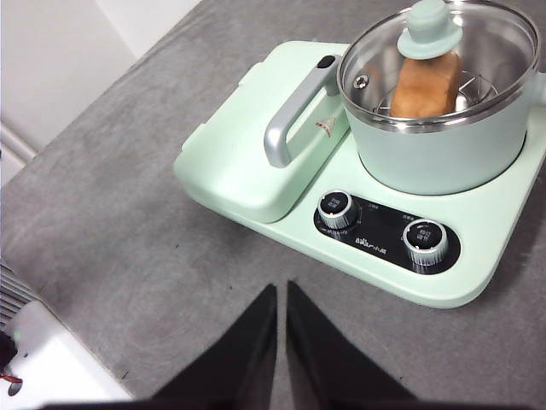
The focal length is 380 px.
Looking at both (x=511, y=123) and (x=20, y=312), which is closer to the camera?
(x=511, y=123)

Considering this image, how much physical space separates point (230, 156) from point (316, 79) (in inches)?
4.87

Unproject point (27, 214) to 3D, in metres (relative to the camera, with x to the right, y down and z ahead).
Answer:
(-0.437, 0.019, 0.670)

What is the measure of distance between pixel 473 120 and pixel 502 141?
0.047 meters

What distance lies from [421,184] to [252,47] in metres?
0.520

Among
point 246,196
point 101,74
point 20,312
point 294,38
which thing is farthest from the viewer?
point 101,74

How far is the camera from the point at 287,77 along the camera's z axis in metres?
0.478

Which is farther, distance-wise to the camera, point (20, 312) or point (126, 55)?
point (126, 55)

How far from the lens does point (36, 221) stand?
2.129 ft

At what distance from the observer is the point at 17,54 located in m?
1.269

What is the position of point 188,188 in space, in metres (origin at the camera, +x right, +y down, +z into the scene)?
(-0.108, -0.018, 0.451)

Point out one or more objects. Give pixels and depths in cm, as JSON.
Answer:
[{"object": "small steamer", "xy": [444, 159], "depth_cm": 31.0}, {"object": "griddle cover", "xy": [247, 162], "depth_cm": 41.3}, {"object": "grey desk", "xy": [127, 231], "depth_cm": 55.2}, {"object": "lid", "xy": [431, 42], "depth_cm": 29.9}, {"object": "potato", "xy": [423, 83], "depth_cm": 32.0}]

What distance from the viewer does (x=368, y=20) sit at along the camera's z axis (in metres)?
0.656

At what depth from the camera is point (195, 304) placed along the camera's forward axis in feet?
1.430

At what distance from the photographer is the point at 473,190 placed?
33.6cm

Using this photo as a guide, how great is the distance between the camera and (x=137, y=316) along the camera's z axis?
1.494 ft

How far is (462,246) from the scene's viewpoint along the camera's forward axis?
0.311 meters

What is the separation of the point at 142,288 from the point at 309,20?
22.09 inches
